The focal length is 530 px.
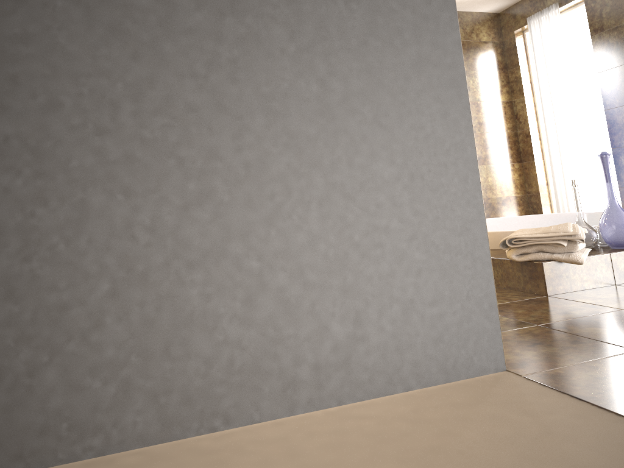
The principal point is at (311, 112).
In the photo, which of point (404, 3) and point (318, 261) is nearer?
point (318, 261)

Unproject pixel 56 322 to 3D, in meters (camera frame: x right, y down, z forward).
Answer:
(-0.45, 0.37, 0.94)

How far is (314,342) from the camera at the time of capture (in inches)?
42.1

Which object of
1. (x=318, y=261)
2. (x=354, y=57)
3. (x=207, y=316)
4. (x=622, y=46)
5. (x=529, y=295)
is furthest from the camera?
(x=622, y=46)

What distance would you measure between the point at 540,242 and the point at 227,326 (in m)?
1.46

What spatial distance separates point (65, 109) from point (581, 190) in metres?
5.17

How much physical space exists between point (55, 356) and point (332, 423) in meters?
0.51

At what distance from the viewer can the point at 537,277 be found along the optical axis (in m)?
2.02

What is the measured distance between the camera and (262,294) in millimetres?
1055

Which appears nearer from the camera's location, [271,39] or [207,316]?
[207,316]

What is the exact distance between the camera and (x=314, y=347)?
107 cm

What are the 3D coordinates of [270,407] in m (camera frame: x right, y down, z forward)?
(-0.08, 0.57, 1.02)

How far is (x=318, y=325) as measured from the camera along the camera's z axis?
108cm

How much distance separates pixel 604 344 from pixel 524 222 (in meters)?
2.90

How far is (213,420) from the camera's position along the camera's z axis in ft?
3.23

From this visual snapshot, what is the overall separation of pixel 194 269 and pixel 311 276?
0.24 meters

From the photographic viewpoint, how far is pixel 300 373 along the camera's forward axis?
1.05 m

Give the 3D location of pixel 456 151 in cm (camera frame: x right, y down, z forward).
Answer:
(34, 9, 126)

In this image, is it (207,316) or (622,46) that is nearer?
(207,316)

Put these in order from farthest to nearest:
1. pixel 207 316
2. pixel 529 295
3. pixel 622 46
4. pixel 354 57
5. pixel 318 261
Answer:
pixel 622 46, pixel 529 295, pixel 354 57, pixel 318 261, pixel 207 316

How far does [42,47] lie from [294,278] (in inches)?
26.6

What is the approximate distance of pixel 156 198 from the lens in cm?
103

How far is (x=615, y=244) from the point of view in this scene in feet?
7.22
